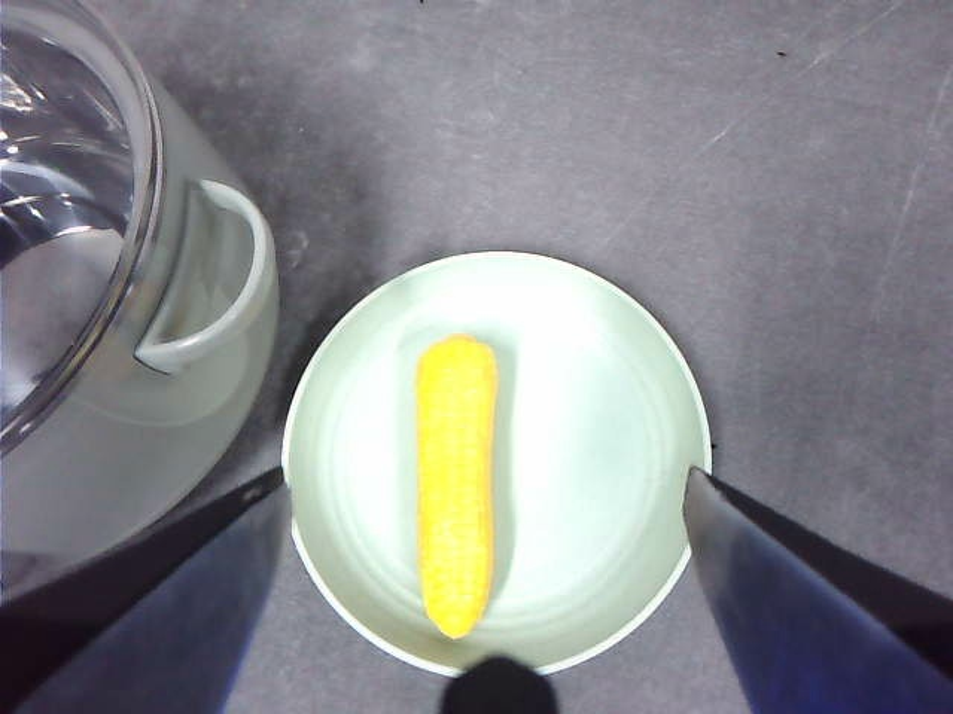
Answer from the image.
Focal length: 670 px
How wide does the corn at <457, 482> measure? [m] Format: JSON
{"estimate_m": 0.034}
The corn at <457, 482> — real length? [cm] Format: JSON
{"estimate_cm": 13.6}
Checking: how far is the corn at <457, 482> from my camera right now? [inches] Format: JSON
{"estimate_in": 11.8}
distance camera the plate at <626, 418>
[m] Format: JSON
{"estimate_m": 0.339}
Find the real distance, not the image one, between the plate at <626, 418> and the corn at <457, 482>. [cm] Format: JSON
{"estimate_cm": 9.5}
